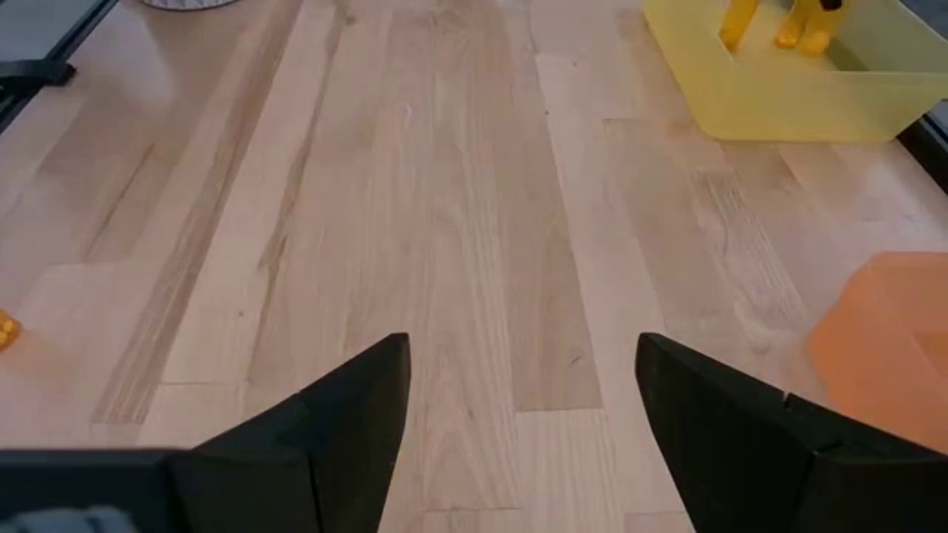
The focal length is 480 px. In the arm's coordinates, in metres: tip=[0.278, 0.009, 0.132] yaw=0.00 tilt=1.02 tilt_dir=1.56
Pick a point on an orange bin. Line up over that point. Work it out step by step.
Orange bin: pixel (877, 342)
Where the gripper would land: (492, 499)
Gap right in the picture: about 0.181 m
Gap up in the picture: about 0.059 m
Picture right, in the arm's axes = (cos(yaw), sin(yaw)) = (cos(0.00), sin(0.00)) = (1.000, 0.000)
Picture up, in the arm's axes = (-sin(yaw), cos(yaw)) = (0.000, 1.000)
Move = gap right * picture right + gap up * picture up = 0.181 * (1.000, 0.000) + 0.059 * (0.000, 1.000) = (0.181, 0.059) m
Goal = tip + move = (0.278, 0.009) + (0.181, 0.059) = (0.459, 0.068) m
Distance to move = sqrt(0.181^2 + 0.059^2) = 0.190 m
Already lined up (within 0.02 m)? 0.190 >= 0.02, so no
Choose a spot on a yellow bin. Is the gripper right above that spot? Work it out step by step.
Yellow bin: pixel (768, 94)
Where the gripper would land: (492, 499)
Gap right in the picture: about 0.208 m
Gap up in the picture: about 0.270 m
Picture right, in the arm's axes = (cos(yaw), sin(yaw)) = (cos(0.00), sin(0.00)) = (1.000, 0.000)
Picture up, in the arm's axes = (-sin(yaw), cos(yaw)) = (0.000, 1.000)
Move = gap right * picture right + gap up * picture up = 0.208 * (1.000, 0.000) + 0.270 * (0.000, 1.000) = (0.208, 0.270) m
Goal = tip + move = (0.278, 0.009) + (0.208, 0.270) = (0.486, 0.279) m
Distance to move = sqrt(0.208^2 + 0.270^2) = 0.341 m
Lined up (within 0.02 m)? 0.341 >= 0.02, so no
